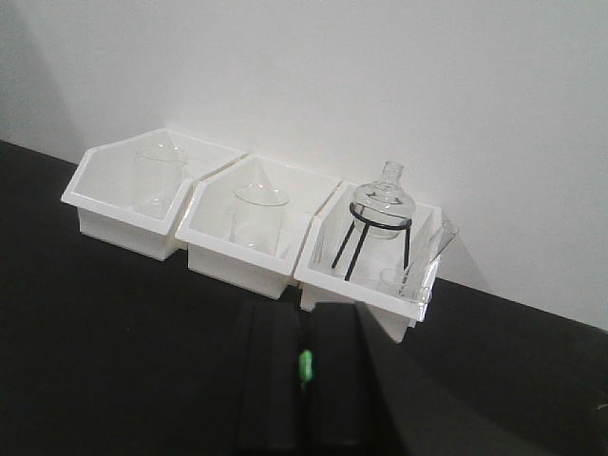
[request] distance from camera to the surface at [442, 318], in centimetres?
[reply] 63.3 cm
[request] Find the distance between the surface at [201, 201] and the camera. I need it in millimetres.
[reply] 590 mm
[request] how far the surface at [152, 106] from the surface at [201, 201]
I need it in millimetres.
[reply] 283 mm
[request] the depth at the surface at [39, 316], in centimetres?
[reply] 48.2 cm
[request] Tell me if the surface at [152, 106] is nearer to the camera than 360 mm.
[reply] No
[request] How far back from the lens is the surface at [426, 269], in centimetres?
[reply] 54.2 cm
